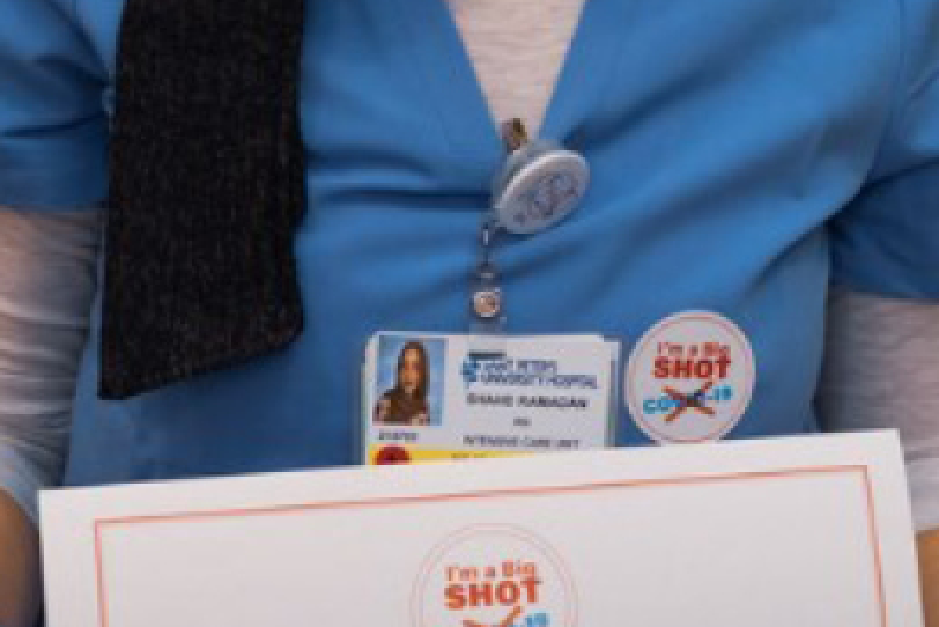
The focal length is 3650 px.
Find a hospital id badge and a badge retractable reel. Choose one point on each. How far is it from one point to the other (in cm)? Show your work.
Hospital id badge: at (484, 394), depth ~ 120.4 cm
Badge retractable reel: at (521, 211), depth ~ 120.7 cm
Offset in the image plane ~ 6.2 cm
Depth offset = 120.7 - 120.4 = 0.3 cm
Total distance = sqrt(offset in the image plane**2 + depth offset**2) = sqrt(6.2**2 + 0.3**2) = 6.2 cm
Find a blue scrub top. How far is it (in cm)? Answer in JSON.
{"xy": [676, 82], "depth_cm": 123.0}
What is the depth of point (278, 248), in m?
1.203
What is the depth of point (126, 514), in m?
1.090
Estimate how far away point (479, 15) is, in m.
1.241
